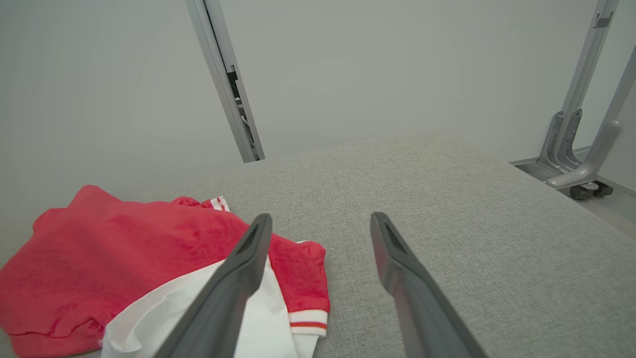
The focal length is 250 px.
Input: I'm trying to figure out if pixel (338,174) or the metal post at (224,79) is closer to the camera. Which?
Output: pixel (338,174)
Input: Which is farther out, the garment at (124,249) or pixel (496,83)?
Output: pixel (496,83)
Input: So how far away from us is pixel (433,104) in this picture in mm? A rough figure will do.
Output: 713 mm
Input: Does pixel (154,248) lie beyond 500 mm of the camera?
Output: no
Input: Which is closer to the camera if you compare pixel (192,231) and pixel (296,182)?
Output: pixel (192,231)
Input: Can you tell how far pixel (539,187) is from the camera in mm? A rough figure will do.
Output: 268 mm
